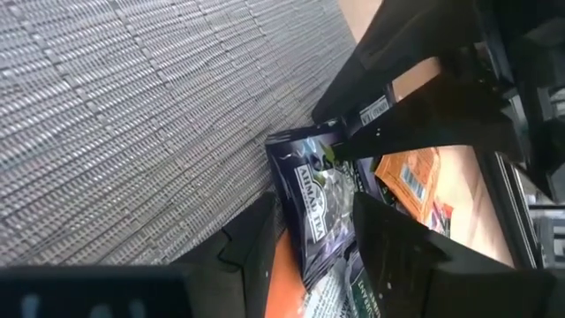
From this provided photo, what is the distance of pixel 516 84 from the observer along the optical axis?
12.2 centimetres

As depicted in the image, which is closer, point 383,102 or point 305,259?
point 305,259

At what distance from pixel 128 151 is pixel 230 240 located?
4.2 centimetres

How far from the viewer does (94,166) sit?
0.251 ft

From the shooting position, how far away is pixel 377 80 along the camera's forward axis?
0.127 metres

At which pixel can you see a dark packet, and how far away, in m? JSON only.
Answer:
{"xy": [311, 199], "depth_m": 0.124}

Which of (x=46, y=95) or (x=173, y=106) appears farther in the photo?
(x=173, y=106)

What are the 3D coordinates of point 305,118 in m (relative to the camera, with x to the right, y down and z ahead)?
(0.011, -0.020, 0.140)

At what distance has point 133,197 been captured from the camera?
0.082 metres

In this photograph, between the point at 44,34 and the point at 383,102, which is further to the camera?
the point at 383,102

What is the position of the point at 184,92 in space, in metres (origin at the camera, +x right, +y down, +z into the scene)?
(-0.033, -0.023, 0.097)

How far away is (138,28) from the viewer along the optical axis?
8.9 cm

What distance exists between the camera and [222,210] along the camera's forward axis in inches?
4.05

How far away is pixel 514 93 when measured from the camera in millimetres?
121

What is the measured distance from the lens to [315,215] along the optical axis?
0.405ft

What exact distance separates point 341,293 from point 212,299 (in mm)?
103

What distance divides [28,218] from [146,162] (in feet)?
0.099

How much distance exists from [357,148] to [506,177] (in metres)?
0.348
